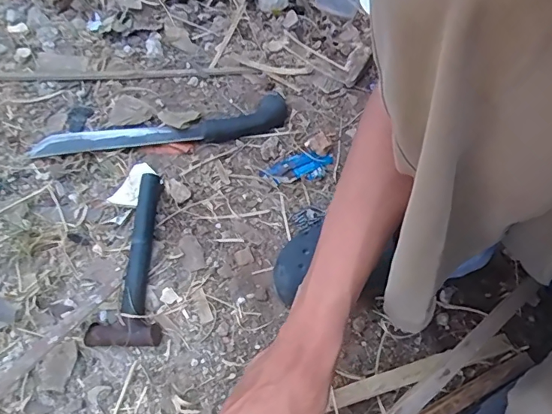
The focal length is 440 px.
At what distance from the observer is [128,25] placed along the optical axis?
841mm

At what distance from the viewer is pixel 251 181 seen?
0.666 metres

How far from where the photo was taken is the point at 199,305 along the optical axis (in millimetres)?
551

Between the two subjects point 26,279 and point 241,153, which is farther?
point 241,153

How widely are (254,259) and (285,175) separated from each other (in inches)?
5.98

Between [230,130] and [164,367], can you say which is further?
[230,130]

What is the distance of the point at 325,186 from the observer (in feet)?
2.187

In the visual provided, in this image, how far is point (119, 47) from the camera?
2.709ft

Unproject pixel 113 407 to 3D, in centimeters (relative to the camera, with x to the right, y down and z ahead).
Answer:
(-18.5, 22.9, 48.9)

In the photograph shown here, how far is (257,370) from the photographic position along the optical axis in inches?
14.92

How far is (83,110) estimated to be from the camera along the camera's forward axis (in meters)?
0.738

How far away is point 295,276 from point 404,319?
164 mm

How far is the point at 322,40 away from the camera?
2.739 ft

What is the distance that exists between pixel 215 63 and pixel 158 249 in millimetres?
385

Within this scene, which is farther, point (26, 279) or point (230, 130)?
point (230, 130)

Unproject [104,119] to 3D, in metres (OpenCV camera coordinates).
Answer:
(-0.272, -0.137, 0.728)

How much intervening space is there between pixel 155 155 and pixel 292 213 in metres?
0.230

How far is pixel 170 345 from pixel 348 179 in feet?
0.994

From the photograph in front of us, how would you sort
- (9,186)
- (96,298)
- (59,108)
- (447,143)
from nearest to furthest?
(447,143)
(96,298)
(9,186)
(59,108)

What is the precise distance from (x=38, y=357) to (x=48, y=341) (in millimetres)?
18

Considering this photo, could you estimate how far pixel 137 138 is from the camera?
692 mm

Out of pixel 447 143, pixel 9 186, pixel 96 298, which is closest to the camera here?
pixel 447 143

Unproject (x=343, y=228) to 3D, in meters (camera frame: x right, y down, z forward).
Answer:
(0.059, 0.020, 0.385)
